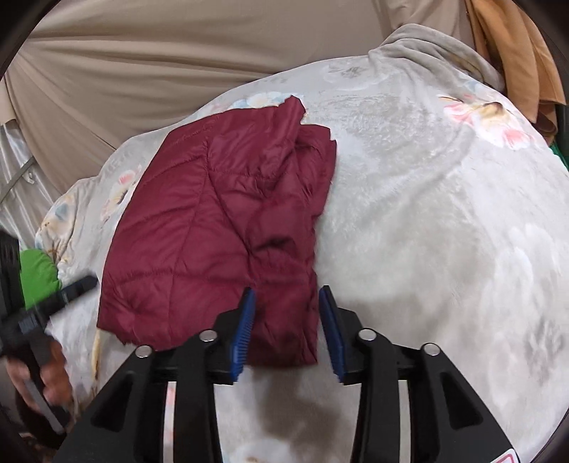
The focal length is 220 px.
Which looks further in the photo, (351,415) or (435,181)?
(435,181)

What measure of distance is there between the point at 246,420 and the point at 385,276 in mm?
177

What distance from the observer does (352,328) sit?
81 mm

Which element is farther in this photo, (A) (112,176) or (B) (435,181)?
(A) (112,176)

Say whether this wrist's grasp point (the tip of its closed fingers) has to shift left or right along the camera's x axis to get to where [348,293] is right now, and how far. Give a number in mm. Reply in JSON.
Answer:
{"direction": "right", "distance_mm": 52}

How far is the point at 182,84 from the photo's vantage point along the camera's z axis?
490mm

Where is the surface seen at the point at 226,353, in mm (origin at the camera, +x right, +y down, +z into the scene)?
(-22, 42, 71)

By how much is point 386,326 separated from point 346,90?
0.439 meters

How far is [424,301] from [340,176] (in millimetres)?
177

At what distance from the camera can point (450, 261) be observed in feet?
0.512

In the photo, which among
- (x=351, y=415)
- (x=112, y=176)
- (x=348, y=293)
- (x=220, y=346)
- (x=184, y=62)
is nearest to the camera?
(x=220, y=346)

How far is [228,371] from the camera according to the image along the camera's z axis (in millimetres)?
63

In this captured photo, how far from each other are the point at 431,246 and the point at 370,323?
9.1 cm

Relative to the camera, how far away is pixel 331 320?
89 mm

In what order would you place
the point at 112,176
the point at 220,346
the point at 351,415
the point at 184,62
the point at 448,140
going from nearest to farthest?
the point at 220,346, the point at 351,415, the point at 448,140, the point at 184,62, the point at 112,176

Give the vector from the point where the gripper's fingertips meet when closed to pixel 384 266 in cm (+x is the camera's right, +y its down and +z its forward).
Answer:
(8.6, -1.2, 5.1)

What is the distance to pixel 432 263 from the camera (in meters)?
0.163

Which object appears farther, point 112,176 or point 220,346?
point 112,176

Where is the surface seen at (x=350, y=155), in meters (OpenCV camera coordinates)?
(0.087, -0.113, 0.275)

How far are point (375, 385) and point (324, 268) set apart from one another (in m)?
0.152

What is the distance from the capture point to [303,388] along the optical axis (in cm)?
14.6

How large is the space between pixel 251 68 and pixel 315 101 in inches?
11.93

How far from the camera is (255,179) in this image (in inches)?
7.28

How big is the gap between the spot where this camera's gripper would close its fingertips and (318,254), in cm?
9.1

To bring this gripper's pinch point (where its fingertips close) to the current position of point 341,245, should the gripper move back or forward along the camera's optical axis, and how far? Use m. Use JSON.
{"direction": "forward", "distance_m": 0.080}

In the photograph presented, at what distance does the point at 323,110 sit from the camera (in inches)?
13.95

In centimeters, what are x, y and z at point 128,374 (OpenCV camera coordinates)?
(-5.5, 4.7, 5.0)
